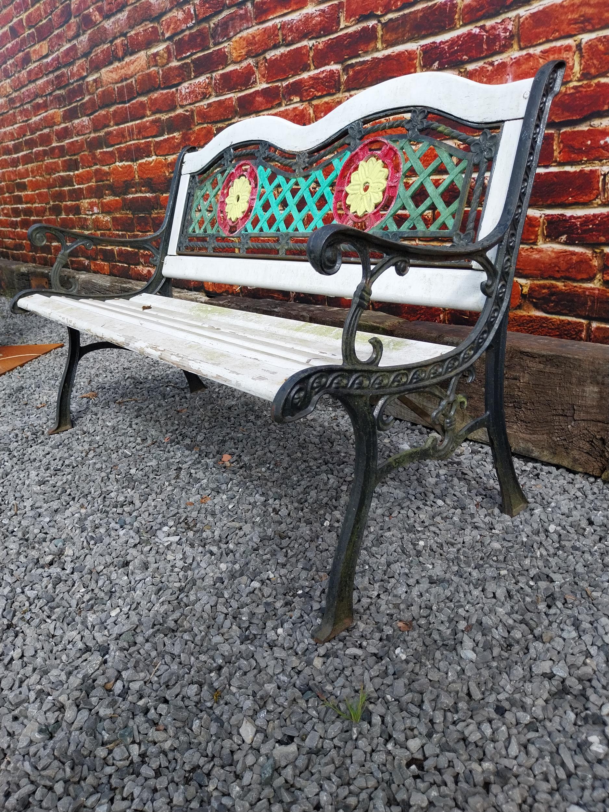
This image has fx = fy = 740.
- Hey, which is nearer the camera, the pink flower medallion at 368,184 or pixel 107,677? Tell me briefly.
- Pixel 107,677 sits closer.
- Pixel 92,668 vs the bench backrest: is the first one nearer the camera?
- yes
- What depth would a depth sensor at the camera report for pixel 57,619? I need it in cm. Tell me briefly.
- I'd estimate 139 cm.
